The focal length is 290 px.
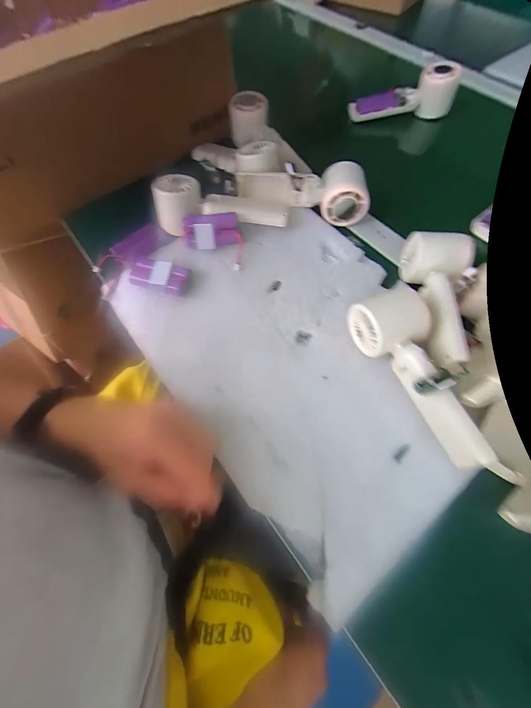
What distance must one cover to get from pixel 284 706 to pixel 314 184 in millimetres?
527

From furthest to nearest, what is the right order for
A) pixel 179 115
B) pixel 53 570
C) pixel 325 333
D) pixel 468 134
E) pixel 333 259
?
1. pixel 468 134
2. pixel 179 115
3. pixel 333 259
4. pixel 325 333
5. pixel 53 570

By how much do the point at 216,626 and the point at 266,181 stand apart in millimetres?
481

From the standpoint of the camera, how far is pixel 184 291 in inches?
13.26

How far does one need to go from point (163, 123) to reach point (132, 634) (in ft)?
1.815

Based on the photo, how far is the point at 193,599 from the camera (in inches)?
11.22

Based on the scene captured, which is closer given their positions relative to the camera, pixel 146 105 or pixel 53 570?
pixel 53 570

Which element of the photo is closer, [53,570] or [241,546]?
[53,570]

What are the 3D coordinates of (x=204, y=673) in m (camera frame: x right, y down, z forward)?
(-0.056, 0.290, 0.260)

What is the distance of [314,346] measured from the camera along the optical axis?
0.306 m

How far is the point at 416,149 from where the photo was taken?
1.773 ft

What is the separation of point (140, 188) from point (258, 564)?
0.515 m

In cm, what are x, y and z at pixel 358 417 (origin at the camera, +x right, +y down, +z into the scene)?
(8.9, 6.1, 27.2)

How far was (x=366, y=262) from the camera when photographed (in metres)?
0.351

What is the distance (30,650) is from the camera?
6.19 inches

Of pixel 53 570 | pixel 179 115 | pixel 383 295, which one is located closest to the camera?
pixel 53 570

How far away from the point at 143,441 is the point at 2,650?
0.118 meters

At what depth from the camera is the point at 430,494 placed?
238mm

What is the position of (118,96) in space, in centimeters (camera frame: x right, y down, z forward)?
(-16.8, -29.4, 32.7)

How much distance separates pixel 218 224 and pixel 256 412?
0.225m

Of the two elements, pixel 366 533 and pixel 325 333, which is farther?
pixel 325 333

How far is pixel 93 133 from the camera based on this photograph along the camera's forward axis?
0.362 m

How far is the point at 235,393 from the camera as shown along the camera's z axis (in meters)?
0.284
